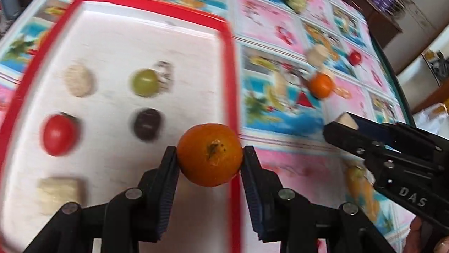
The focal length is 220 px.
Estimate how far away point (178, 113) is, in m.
0.203
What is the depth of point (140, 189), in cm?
7.8
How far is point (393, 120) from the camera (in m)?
0.340
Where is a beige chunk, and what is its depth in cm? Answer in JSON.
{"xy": [78, 77], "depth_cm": 16.6}
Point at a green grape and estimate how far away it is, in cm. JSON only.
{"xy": [145, 81], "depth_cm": 18.7}
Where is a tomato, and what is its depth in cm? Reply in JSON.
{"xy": [61, 130], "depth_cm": 13.4}
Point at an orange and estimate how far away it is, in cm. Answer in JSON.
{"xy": [208, 150], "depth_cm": 9.9}
